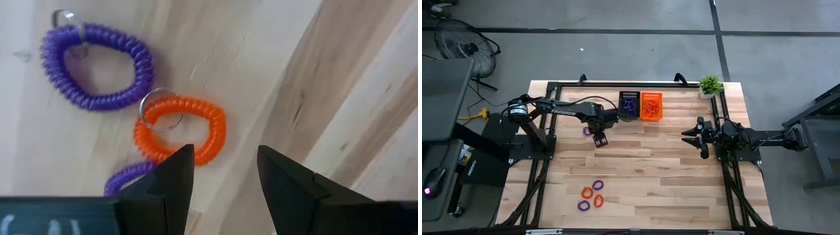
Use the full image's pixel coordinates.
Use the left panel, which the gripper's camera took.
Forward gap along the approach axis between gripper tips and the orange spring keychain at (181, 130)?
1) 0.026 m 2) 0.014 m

1

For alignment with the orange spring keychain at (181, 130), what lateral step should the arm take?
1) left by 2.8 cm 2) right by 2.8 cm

1

